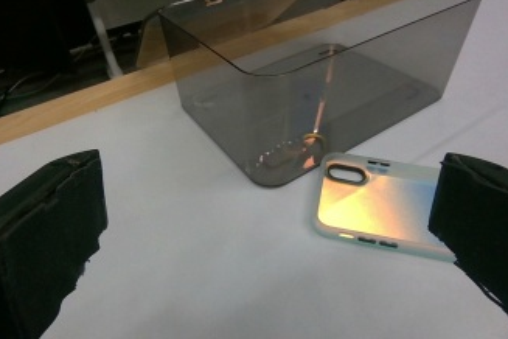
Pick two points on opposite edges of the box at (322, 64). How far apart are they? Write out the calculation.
Actual size ≈ 25.6 cm
Opposite edges: (183, 103), (469, 25)
Size in pixels = √((469 − 183)² + (103 − 25)²) = 296 px
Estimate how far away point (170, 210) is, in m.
0.255
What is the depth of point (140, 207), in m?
0.259
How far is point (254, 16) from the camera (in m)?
0.365
